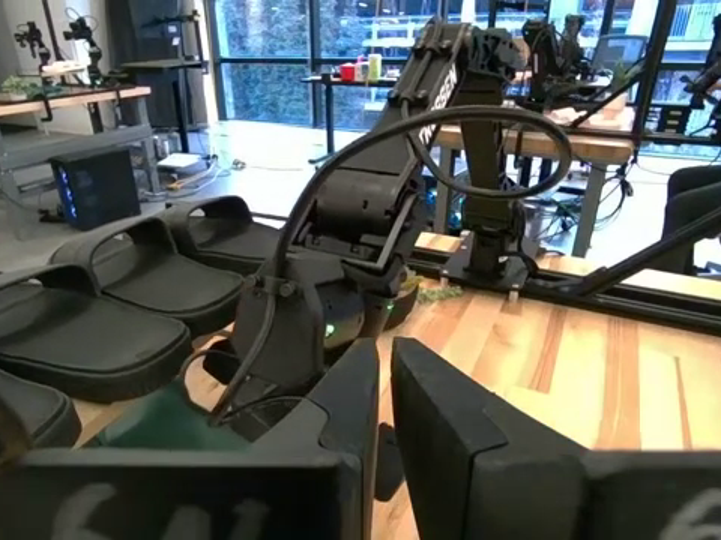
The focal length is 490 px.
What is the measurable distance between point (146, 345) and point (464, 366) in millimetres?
396

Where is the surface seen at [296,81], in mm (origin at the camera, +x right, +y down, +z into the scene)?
(-667, -1958, 5038)

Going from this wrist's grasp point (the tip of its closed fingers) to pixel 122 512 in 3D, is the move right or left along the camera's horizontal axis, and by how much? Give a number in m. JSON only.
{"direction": "left", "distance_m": 0.023}

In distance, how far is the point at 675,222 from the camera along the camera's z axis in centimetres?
214.6

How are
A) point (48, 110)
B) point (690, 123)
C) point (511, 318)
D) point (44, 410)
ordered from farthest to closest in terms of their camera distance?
1. point (48, 110)
2. point (690, 123)
3. point (511, 318)
4. point (44, 410)

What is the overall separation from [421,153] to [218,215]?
0.885 ft

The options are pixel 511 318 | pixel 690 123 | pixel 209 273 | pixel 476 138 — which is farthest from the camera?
pixel 690 123

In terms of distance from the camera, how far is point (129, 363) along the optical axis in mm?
298

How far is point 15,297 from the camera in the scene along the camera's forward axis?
0.378 meters

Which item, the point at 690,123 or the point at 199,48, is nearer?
the point at 690,123

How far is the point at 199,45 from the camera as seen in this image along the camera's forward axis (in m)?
4.325

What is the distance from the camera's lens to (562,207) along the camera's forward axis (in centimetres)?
282.4

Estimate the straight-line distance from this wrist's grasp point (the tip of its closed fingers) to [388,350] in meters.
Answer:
0.520

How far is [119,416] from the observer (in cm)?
30.7

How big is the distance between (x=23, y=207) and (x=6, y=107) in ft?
2.193

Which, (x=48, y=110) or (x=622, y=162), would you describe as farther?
(x=48, y=110)

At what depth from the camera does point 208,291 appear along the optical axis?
1.289 feet

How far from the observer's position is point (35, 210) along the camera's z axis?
320.6 centimetres

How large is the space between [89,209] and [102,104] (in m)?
0.955

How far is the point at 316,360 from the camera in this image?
27.7 centimetres

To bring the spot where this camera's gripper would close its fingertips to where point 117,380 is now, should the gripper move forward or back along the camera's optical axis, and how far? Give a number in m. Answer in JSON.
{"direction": "forward", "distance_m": 0.179}

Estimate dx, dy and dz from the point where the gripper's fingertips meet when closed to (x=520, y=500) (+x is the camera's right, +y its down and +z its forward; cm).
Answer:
(1.0, 0.3, -6.0)

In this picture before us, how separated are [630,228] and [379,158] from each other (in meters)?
2.791

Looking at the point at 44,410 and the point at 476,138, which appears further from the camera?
the point at 476,138

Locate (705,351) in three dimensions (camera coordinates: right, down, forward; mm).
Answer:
(441, 105, 632)

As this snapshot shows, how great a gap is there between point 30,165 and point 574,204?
135.11 inches

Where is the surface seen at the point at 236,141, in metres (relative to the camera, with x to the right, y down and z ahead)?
(-1.296, -1.339, 5.035)
